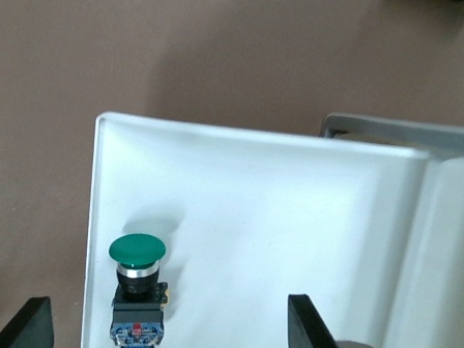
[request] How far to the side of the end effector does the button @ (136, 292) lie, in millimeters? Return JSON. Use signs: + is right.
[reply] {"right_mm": -28}
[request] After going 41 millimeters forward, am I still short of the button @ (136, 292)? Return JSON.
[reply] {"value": true}
